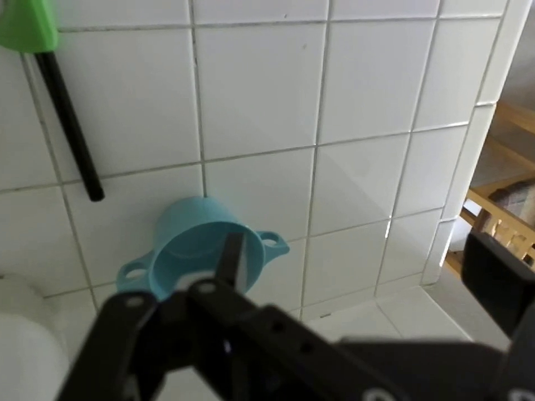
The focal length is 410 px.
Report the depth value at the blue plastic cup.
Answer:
0.384 metres
